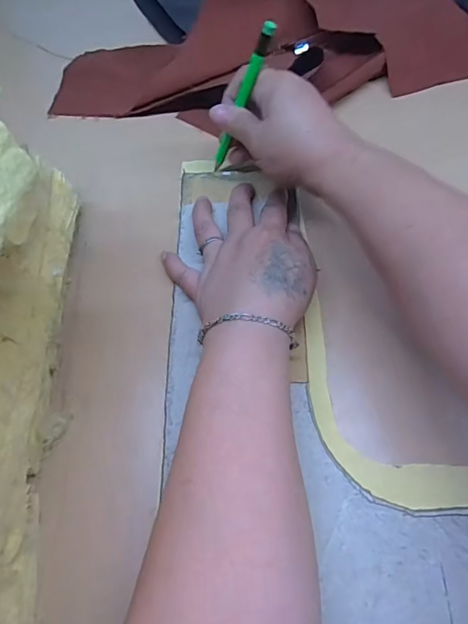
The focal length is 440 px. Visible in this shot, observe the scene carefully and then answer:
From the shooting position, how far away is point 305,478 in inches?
9.96

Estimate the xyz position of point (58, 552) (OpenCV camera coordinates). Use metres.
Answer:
(-0.098, 0.134, 0.245)

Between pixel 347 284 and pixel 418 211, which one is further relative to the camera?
pixel 347 284

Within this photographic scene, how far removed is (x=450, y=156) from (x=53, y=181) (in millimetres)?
320

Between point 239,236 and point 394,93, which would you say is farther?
point 394,93

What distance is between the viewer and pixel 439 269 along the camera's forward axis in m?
0.21

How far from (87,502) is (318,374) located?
159mm

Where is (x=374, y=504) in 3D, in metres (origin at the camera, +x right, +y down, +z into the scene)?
(0.079, 0.108, 0.245)

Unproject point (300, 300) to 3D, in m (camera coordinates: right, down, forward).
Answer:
(0.039, -0.007, 0.262)

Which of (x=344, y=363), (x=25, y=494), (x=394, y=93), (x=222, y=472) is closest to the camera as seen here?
(x=222, y=472)

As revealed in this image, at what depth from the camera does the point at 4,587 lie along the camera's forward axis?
0.712ft

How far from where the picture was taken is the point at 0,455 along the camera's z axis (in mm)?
219

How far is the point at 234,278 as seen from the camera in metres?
0.27

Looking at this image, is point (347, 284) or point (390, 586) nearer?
point (390, 586)

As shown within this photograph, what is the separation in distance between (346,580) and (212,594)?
0.09 metres

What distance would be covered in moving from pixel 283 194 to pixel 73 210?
0.16 metres

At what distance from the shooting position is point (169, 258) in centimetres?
31.9

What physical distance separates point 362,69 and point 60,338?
13.63 inches

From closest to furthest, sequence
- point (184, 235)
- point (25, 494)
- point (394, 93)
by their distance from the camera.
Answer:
point (25, 494) → point (184, 235) → point (394, 93)

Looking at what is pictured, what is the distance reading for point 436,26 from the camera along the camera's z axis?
40.9 centimetres

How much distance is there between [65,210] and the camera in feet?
1.04

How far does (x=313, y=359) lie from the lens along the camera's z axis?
0.29m

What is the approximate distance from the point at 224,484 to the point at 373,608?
0.11 m
